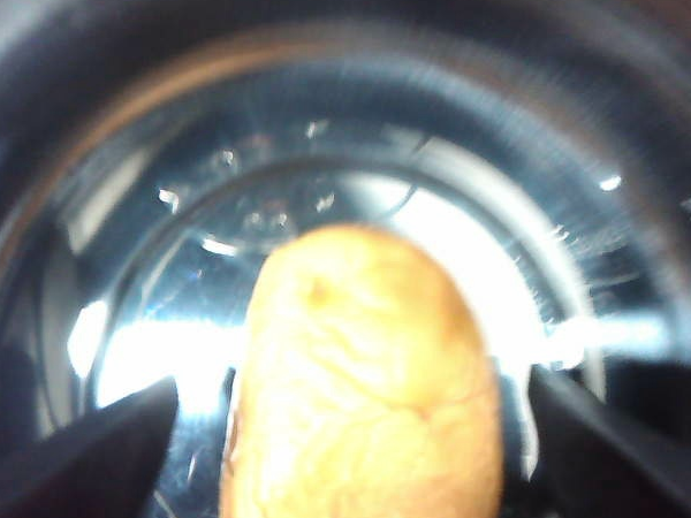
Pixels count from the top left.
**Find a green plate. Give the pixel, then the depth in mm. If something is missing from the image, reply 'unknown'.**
unknown

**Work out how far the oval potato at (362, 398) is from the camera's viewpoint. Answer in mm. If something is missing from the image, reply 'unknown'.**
88 mm

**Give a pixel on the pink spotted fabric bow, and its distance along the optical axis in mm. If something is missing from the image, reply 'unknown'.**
unknown

